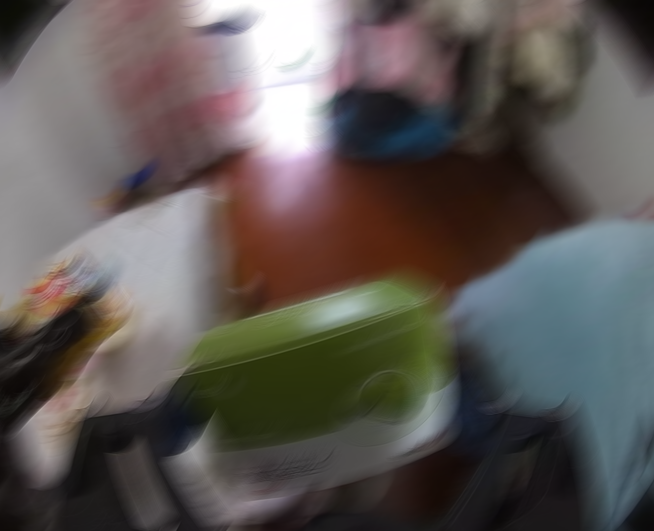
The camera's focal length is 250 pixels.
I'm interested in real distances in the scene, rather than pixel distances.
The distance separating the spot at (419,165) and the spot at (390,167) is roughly 154 millimeters.
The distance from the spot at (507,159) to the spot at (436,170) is 638 millimeters.
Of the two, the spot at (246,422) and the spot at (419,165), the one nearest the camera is the spot at (246,422).
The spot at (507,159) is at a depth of 1138 millimeters.
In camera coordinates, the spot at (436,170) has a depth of 1052 millimeters.
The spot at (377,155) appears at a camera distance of 991 millimeters.
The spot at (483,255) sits 809 millimeters from the camera.
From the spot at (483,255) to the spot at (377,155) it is 606 millimeters.
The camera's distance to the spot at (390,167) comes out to 1060 millimeters.
